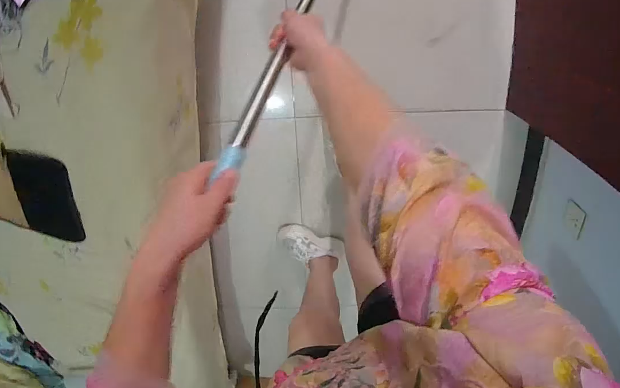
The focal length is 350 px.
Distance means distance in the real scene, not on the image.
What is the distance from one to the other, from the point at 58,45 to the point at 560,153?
126.4 cm

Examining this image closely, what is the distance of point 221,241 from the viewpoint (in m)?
1.22

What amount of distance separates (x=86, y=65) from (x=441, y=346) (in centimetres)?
61.2

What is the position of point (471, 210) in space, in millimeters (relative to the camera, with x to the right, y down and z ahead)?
(111, 14, 225)

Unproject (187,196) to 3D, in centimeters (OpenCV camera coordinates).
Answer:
(-10.9, 0.4, 30.1)

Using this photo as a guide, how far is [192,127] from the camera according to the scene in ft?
2.52

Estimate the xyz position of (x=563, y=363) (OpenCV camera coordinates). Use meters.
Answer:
(0.106, 0.076, 0.106)

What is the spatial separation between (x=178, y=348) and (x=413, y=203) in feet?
2.86

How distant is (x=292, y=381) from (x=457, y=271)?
0.514ft

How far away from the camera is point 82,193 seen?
58.8 centimetres

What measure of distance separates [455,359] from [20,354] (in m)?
1.49

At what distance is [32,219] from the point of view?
63.8 centimetres

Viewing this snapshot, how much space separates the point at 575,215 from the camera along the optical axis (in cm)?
79.1

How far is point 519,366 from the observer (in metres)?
0.12

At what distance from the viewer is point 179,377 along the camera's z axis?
2.879ft

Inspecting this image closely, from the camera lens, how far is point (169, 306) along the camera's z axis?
0.996ft

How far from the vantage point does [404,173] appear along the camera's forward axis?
0.25m
